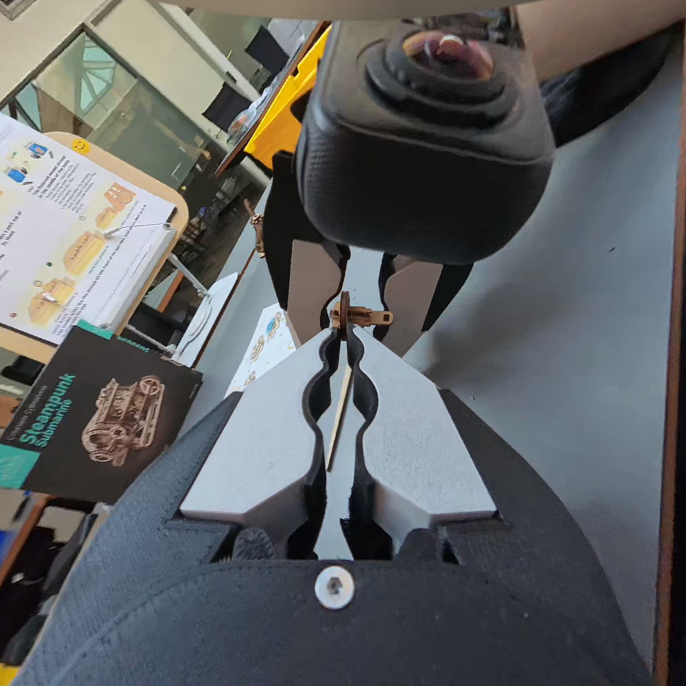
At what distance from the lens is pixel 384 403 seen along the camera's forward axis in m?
0.090

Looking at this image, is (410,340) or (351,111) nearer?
(351,111)

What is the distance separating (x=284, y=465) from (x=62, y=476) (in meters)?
0.461

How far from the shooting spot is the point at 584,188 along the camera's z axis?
0.627 feet

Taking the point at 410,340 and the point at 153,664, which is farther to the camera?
the point at 410,340

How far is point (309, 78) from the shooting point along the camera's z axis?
0.507 m

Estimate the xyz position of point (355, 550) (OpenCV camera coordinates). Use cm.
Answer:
(0.7, 11.6, 17.8)

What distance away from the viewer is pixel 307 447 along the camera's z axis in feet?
0.253

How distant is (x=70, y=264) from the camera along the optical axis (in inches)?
19.83

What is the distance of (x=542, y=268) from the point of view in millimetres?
185

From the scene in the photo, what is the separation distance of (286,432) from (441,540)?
42mm

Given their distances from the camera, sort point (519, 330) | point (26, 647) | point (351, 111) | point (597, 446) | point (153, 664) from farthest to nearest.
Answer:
point (26, 647), point (519, 330), point (597, 446), point (351, 111), point (153, 664)

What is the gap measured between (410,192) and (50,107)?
5193 mm

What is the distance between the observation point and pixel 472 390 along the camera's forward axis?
178 millimetres

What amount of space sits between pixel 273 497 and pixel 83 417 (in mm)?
456

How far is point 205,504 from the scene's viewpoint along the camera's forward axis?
0.065 metres

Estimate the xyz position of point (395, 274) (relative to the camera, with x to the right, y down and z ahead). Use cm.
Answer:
(2.6, -3.2, 15.9)

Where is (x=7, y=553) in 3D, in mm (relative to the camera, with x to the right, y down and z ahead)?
(-1328, 840, 1282)

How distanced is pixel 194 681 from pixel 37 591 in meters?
2.076

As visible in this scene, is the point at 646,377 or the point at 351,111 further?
the point at 646,377

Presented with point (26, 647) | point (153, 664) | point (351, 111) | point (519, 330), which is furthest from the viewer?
point (26, 647)

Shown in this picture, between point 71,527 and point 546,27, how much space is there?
483.6 cm

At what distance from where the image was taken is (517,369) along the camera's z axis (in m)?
0.167
